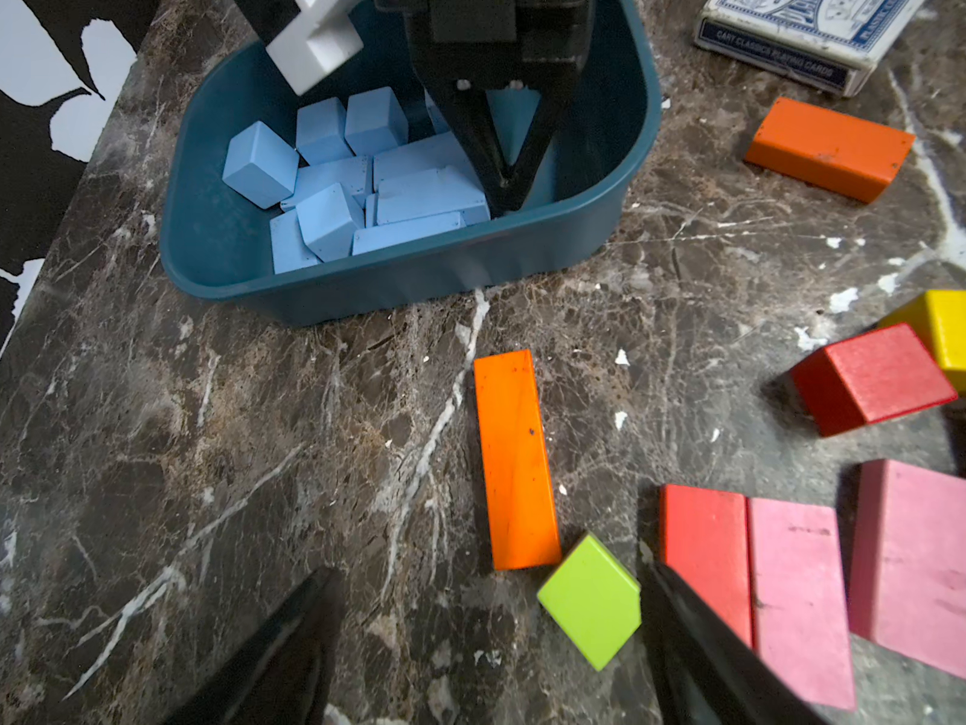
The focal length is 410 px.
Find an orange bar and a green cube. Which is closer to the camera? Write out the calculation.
Orange bar: pixel (514, 458), depth ≈ 18.3 cm
Green cube: pixel (588, 600), depth ≈ 14.7 cm
Compare the depths: 14.7 < 18.3
Closer to the camera: green cube
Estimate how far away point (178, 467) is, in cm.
24.0
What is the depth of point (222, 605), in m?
0.208
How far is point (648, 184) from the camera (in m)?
0.226
